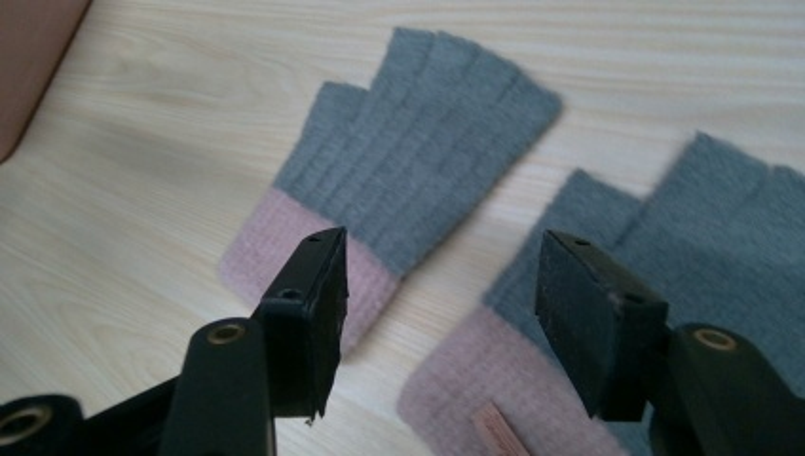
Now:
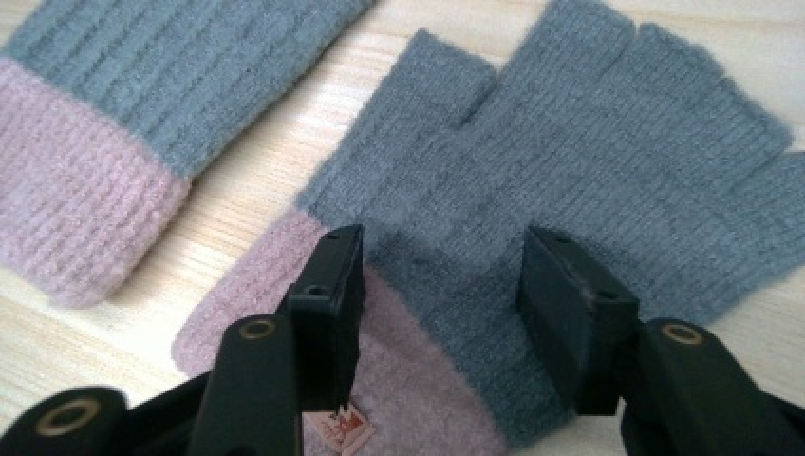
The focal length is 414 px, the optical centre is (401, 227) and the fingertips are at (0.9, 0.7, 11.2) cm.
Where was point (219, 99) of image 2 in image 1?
[423, 220]
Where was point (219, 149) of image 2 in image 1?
[422, 255]
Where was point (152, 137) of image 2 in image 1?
[375, 247]
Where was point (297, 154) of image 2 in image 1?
[481, 261]
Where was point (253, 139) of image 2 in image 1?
[447, 248]
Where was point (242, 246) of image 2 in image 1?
[443, 331]
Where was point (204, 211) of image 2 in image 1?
[411, 302]
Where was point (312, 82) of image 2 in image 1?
[488, 203]
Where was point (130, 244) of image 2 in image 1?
[360, 324]
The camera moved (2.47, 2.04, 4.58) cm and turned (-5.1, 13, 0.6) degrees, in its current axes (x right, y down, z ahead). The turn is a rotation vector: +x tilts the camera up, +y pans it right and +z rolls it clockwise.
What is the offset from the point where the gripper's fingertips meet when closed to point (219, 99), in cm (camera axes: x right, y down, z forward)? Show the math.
In image 1: (423, 220)
Lens distortion: small
Corrected for the turn = (423, 220) rotated by (5.1, -13, -0.6) degrees = (328, 183)
Parallax in x = 328 - 219 = 109 px
Pixels from centre = 328 - 401 = -73 px
Depth = (focal length · move right - pixels from centre · move ahead) / parallax = (414 · 2.47 - (-73) · 4.58) / 109 = (1022.58 - (-334.34)) / 109 = 1356.92 / 109 = 12.4 cm
Right of the camera = (x - centre x) · depth / focal length = (219 - 401) · 12.4 / 414 = -5.5 cm
Down from the camera = (y - centre y) · depth / focal length = (99 - 227) · 12.4 / 414 = -3.8 cm
Offset = (right, down, depth) - fingertips = (-5.5, -3.8, 12.4) - (0.9, 0.7, 11.2) = (-6.4, -4.5, 1.2) cm
Would the fingertips close on that exact spot? no
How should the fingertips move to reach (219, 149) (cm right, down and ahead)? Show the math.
In image 1: (422, 255)
Lens distortion: small
Corrected for the turn = (422, 255) rotated by (5.1, -13, -0.6) degrees = (327, 218)
Parallax in x = 327 - 219 = 108 px
Pixels from centre = 327 - 401 = -74 px
Depth = (focal length · move right - pixels from centre · move ahead) / parallax = (414 · 2.47 - (-74) · 4.58) / 108 = (1022.58 - (-338.92)) / 108 = 1361.5 / 108 = 12.6 cm
Right of the camera = (x - centre x) · depth / focal length = (219 - 401) · 12.6 / 414 = -5.5 cm
Down from the camera = (y - centre y) · depth / focal length = (149 - 227) · 12.6 / 414 = -2.4 cm
Offset = (right, down, depth) - fingertips = (-5.5, -2.4, 12.6) - (0.9, 0.7, 11.2) = (-6.4, -3.1, 1.4) cm
Would the fingertips close on that exact spot? no
